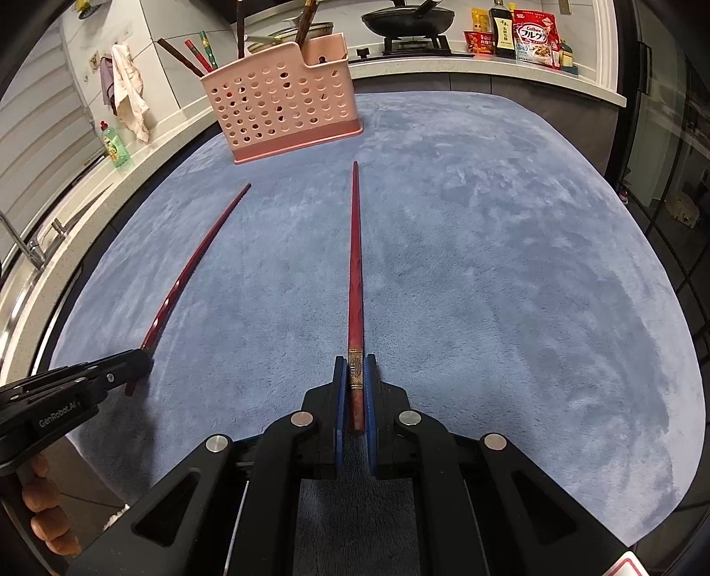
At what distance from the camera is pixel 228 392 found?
133 mm

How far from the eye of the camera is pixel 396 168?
0.768ft

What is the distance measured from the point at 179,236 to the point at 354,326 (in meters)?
0.228

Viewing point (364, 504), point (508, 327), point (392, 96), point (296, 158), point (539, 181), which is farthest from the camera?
point (392, 96)

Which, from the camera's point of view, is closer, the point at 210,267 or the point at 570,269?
the point at 570,269

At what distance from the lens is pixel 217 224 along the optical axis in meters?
0.231

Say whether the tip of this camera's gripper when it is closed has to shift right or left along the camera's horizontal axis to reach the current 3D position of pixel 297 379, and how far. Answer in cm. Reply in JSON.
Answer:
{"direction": "left", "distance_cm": 3.1}

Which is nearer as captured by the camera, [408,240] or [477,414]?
[477,414]

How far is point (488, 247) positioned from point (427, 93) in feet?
1.503

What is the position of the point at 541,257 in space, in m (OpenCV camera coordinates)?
(0.119, -0.026, 0.148)

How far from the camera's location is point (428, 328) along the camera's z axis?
0.136 meters

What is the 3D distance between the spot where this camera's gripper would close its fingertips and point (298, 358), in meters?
0.034

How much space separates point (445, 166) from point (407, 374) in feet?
0.641

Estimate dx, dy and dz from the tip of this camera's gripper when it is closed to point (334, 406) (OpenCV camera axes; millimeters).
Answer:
(-8, -2, -47)

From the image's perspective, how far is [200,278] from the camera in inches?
7.59

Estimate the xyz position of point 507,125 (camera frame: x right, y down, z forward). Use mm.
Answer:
(206, -236, 279)

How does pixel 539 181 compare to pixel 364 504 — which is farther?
pixel 539 181

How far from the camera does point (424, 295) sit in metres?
0.148

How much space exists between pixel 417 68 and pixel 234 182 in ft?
1.934

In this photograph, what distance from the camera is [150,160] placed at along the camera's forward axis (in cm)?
41.7

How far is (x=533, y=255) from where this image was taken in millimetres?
150

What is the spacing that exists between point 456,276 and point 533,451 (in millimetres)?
104

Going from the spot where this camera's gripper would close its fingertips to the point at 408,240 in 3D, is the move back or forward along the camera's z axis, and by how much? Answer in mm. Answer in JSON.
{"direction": "forward", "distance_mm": 46}

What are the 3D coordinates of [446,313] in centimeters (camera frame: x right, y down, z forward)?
(4.7, 0.8, 13.9)

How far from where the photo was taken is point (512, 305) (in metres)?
0.133

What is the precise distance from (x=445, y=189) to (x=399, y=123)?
0.183 meters

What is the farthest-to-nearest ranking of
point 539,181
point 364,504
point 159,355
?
point 539,181 → point 159,355 → point 364,504
